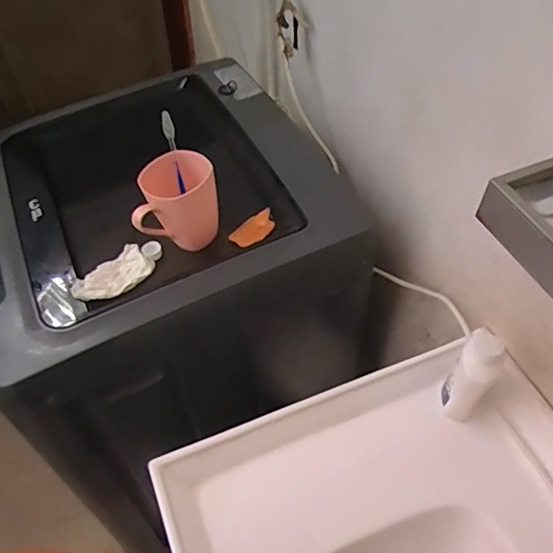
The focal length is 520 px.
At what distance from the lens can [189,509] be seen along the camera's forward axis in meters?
0.594

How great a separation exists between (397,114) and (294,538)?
0.617m

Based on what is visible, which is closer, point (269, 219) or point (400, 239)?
point (269, 219)

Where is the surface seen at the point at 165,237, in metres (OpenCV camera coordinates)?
(-0.153, -0.053, 0.718)

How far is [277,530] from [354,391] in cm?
19.2

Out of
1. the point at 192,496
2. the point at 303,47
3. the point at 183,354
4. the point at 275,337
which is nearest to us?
the point at 192,496

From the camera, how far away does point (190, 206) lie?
26.44 inches

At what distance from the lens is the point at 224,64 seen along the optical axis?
108.4 centimetres

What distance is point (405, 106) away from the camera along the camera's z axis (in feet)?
2.551

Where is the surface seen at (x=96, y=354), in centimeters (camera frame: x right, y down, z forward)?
(-22.1, 9.6, 63.5)

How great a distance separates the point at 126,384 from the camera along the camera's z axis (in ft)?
2.287

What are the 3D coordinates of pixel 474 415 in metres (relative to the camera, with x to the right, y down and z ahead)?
(0.250, 0.176, 0.655)

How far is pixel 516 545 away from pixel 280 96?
103.6 centimetres

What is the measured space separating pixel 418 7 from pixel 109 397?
2.163ft

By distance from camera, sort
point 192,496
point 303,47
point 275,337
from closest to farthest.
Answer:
point 192,496
point 275,337
point 303,47

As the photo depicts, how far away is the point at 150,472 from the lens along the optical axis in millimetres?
589

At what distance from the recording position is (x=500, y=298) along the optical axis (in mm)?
654

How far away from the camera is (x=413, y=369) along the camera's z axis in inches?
26.62

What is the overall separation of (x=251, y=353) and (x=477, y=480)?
35.4 centimetres

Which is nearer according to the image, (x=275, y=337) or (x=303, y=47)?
(x=275, y=337)

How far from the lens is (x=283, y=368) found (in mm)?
857

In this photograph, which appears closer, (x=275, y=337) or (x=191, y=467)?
(x=191, y=467)

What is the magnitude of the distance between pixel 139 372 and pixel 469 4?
618 mm
